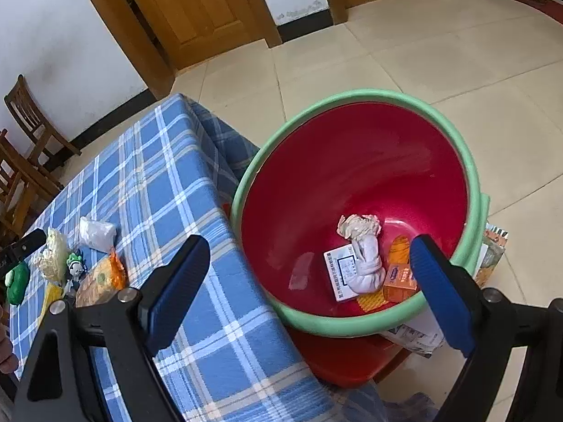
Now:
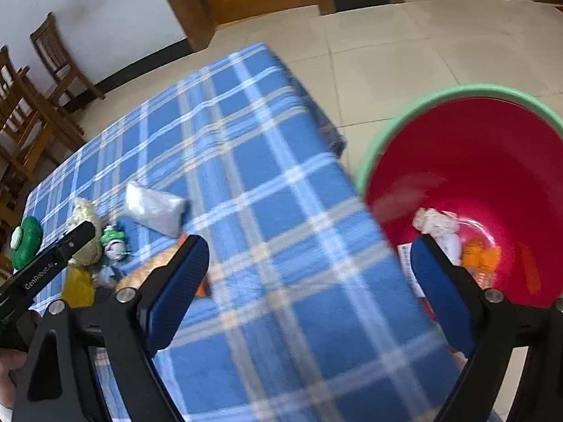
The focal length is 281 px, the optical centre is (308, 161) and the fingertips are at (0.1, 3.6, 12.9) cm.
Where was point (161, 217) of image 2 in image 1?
[99, 238]
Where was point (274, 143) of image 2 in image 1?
[172, 176]
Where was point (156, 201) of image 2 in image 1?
[96, 228]
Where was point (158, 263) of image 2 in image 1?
[97, 273]
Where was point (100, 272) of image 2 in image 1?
[66, 285]
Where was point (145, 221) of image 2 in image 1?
[91, 244]
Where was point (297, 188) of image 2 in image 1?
[181, 207]
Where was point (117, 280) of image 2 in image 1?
[75, 289]
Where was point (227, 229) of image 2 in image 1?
[139, 243]
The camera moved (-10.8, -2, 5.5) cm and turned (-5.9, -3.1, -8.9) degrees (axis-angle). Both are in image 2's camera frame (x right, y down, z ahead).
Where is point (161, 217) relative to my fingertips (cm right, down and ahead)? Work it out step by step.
Same point in image 1: (99, 238)
Lens distortion: too large to triangulate
Depth ≈ 20.2 cm
Right of the camera ≈ -11.8 cm
Down from the camera ≈ 4.5 cm
From the fingertips = (right, down, depth) - fingertips = (-11.8, 4.5, 20.2) - (0.1, 3.6, 12.9) = (-11.9, 0.9, 7.3) cm
Is that point where the fingertips would close? no
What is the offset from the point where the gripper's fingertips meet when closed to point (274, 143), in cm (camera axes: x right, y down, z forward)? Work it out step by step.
Same point in image 1: (172, 176)
Lens distortion: too large to triangulate
Depth ≈ 24.5 cm
Right of the camera = (x - centre x) × depth / focal length = (274 - 308) × 24.5 / 281 = -3.0 cm
Down from the camera = (y - centre y) × depth / focal length = (143 - 161) × 24.5 / 281 = -1.6 cm
From the fingertips = (right, down, depth) - fingertips = (-3.0, -1.6, 24.5) - (0.1, 3.6, 12.9) = (-3.1, -5.2, 11.6) cm
Is that point where the fingertips would close? no
